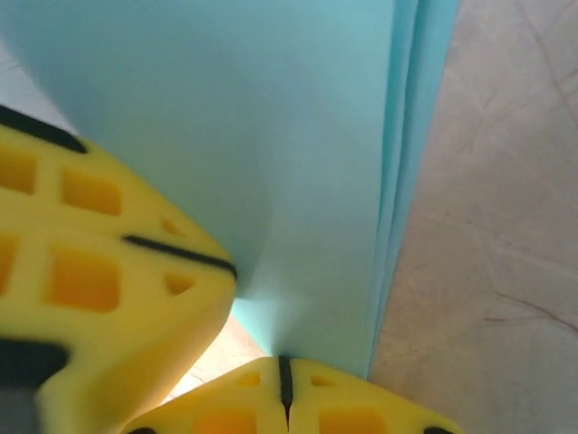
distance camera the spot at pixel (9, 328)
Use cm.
4.5
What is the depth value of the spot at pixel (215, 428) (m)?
0.071
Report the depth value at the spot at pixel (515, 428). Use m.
0.067
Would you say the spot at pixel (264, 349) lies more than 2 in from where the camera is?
yes
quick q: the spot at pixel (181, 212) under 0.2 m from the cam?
yes
